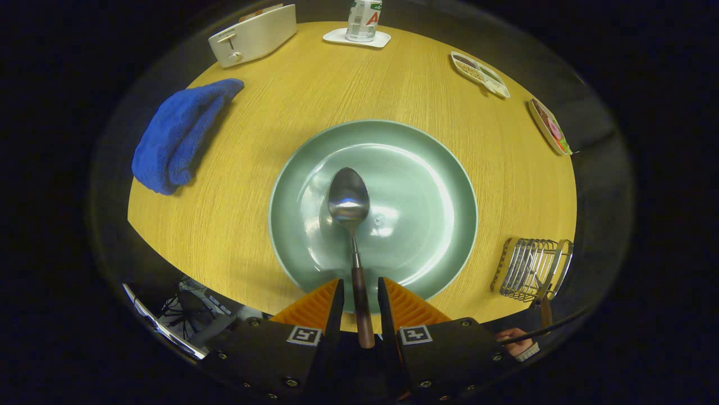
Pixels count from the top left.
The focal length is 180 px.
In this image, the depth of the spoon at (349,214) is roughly 6 inches.
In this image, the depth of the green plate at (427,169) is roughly 7 inches.
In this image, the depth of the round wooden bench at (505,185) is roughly 8 inches.
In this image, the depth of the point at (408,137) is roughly 7 inches.
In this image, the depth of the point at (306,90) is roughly 7 inches.
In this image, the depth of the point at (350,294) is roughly 6 inches.
